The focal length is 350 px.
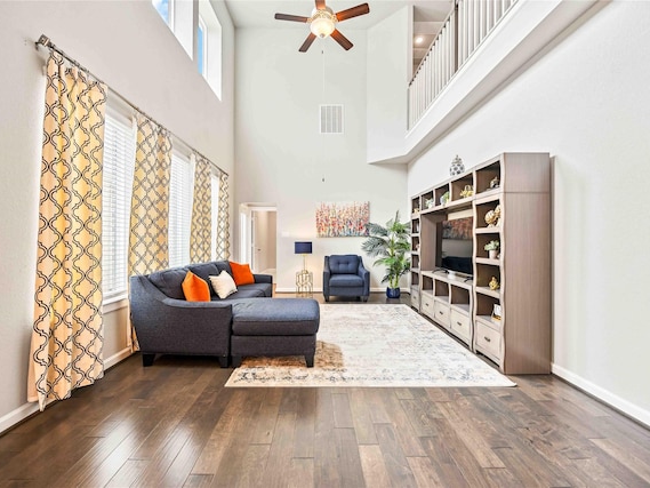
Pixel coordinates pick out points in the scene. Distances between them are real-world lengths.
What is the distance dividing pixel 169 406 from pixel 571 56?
402 centimetres

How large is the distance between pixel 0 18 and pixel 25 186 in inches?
37.9

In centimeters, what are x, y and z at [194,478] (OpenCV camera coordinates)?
(-61, 110, 163)

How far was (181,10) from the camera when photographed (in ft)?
16.4

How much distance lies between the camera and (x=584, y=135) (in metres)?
2.66

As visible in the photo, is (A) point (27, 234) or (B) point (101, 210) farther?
(B) point (101, 210)

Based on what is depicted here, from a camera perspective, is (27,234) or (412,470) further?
(27,234)

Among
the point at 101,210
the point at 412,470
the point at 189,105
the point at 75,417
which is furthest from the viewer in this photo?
the point at 189,105

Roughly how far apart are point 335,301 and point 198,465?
4878mm

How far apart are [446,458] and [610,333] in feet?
5.09

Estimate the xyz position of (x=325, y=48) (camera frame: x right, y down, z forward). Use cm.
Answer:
(0, -429, 764)

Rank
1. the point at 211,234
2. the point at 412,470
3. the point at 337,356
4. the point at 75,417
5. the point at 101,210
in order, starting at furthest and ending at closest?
the point at 211,234 > the point at 337,356 > the point at 101,210 > the point at 75,417 > the point at 412,470

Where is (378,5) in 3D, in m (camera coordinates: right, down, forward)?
(1.05, -4.68, 6.83)

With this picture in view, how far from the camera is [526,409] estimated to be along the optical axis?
91.8 inches

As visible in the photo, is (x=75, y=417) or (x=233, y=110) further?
(x=233, y=110)

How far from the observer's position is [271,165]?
772cm

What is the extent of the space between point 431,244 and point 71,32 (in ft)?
15.8

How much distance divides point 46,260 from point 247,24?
23.4 ft

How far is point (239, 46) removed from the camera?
25.0 feet

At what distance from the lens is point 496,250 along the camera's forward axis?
3.26m

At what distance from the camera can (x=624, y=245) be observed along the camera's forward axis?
7.59ft

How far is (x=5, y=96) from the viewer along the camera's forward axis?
2023 millimetres

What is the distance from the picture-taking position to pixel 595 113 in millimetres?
2555
